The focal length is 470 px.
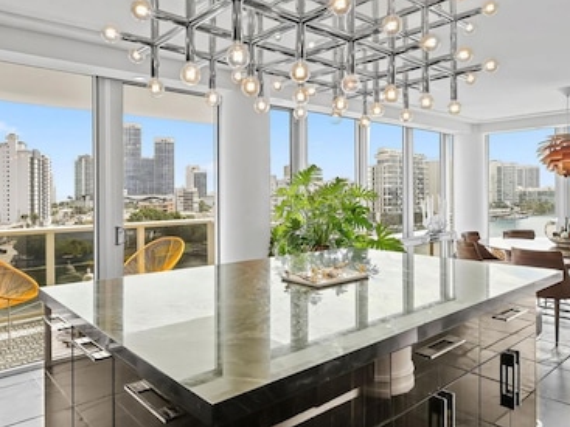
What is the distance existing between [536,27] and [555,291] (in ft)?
7.25

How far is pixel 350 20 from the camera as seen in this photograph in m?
2.25

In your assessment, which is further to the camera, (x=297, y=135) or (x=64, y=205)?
(x=297, y=135)

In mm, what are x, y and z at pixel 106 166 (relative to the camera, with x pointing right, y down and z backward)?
(-1475, -387, -3741)

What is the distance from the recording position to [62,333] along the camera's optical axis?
5.88 feet

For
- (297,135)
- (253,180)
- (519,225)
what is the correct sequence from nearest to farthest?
(253,180)
(297,135)
(519,225)

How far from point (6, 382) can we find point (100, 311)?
230 cm

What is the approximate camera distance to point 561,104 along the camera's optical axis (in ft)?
21.0

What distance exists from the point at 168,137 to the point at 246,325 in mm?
3043

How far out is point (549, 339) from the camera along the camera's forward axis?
14.4 feet

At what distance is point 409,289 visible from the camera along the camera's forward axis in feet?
6.70

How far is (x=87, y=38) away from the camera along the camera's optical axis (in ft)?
10.9

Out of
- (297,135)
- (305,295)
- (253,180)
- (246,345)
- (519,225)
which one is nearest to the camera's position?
(246,345)

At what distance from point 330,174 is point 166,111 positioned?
7.75ft

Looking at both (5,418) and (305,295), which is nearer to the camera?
(305,295)

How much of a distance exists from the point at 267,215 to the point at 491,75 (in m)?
2.71

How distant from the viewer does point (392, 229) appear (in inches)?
274

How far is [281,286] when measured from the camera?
83.7 inches

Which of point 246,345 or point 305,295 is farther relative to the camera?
point 305,295

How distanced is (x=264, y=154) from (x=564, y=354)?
3075 millimetres

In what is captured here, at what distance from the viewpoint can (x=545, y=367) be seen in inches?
147

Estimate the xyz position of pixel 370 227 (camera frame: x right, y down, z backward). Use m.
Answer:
(0.83, 0.13, -4.67)

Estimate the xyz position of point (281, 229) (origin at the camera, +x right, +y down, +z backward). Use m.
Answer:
(-0.04, 0.15, -4.69)
